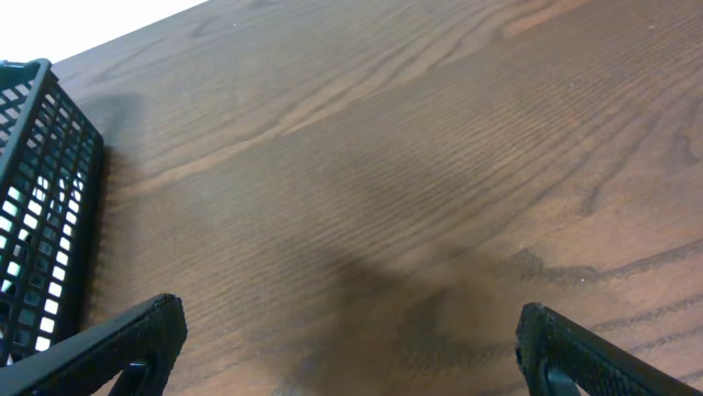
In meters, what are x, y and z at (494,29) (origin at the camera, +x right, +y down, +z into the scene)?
(0.140, -0.160, 0.339)

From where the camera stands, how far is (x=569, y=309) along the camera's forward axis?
7.34 inches

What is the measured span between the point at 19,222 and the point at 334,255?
197 millimetres

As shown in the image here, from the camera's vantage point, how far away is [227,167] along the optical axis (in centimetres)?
30.4

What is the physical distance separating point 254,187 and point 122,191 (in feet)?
0.42

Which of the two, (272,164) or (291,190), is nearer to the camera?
(291,190)

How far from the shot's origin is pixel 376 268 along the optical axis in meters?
0.22

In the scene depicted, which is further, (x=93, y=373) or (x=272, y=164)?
(x=272, y=164)

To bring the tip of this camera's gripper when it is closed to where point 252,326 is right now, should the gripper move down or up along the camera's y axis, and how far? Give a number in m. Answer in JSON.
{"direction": "down", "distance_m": 0.045}

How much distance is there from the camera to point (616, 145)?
0.779 feet

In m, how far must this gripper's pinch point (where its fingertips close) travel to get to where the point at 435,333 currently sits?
0.12

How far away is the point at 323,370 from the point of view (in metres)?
0.20

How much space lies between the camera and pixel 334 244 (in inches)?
9.40

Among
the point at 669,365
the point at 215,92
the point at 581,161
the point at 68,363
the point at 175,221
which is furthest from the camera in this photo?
the point at 215,92

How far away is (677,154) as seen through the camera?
0.23m

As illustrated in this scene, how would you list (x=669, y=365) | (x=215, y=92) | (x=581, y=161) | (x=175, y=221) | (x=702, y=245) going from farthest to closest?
(x=215, y=92) > (x=175, y=221) > (x=581, y=161) > (x=702, y=245) > (x=669, y=365)

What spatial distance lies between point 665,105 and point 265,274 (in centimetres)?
30.1

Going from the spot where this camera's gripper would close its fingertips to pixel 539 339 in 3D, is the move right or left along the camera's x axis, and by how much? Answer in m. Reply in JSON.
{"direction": "right", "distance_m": 0.046}

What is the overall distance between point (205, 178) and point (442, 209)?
7.68 inches

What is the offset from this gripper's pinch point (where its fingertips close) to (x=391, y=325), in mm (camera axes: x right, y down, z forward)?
(25, 38, 106)

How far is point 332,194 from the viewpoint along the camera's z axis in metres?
0.26

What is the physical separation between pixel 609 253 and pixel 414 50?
0.24m

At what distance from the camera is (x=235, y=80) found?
1.244ft

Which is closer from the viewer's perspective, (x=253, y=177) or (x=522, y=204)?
(x=522, y=204)

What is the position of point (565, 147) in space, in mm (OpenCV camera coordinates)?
(150, -34, 245)

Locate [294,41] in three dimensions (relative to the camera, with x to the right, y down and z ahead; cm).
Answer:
(-6.0, -17.6, 40.2)

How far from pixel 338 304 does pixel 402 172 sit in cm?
10.6
